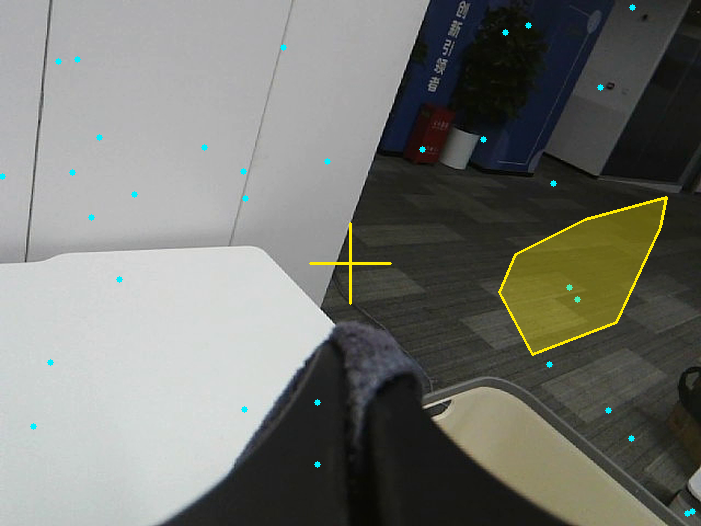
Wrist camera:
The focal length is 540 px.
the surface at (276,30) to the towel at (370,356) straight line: 1.04 metres
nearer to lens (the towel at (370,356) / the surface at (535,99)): the towel at (370,356)
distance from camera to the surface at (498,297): 3.07 metres
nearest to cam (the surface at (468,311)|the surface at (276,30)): the surface at (276,30)
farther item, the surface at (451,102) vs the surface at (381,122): the surface at (451,102)
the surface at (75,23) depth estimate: 0.82 metres
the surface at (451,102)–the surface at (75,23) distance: 4.73 metres
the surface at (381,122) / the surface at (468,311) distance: 1.65 metres
